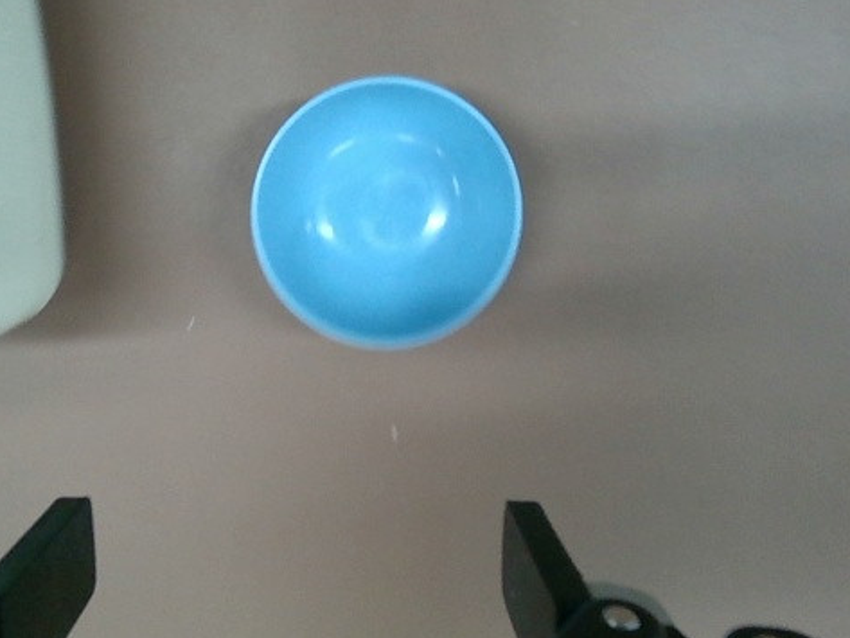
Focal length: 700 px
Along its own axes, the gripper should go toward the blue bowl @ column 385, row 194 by 3.4 cm to the right and 8.9 cm up.
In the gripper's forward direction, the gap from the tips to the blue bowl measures 22.2 cm.
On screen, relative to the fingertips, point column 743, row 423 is higher.
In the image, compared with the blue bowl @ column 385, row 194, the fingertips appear lower.
